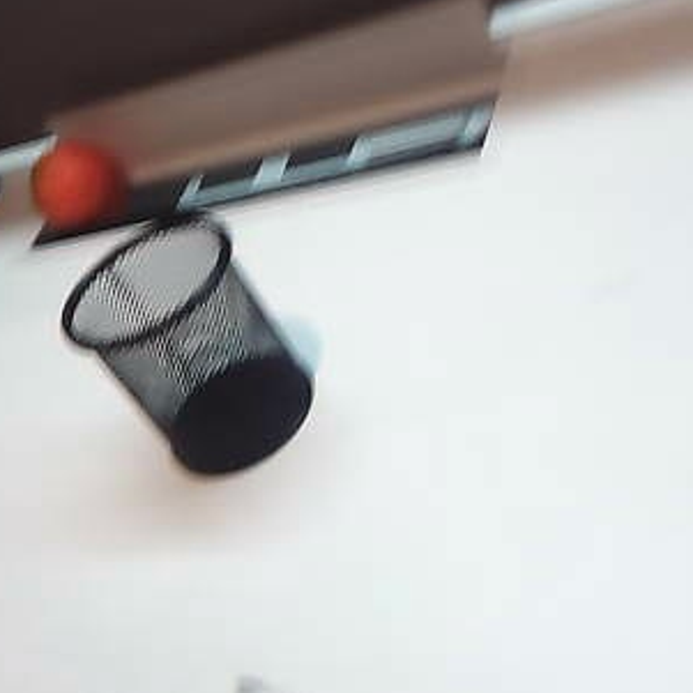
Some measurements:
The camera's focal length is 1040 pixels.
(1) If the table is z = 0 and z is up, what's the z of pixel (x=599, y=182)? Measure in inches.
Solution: Its height is 0.0 in.
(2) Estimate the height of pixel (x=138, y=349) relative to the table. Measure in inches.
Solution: Its height is 3.5 in.
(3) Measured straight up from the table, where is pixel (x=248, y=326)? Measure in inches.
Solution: Its height is 2.3 in.
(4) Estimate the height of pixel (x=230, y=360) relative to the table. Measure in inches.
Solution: Its height is 2.0 in.
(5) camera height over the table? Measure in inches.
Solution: It's 12.8 in up.
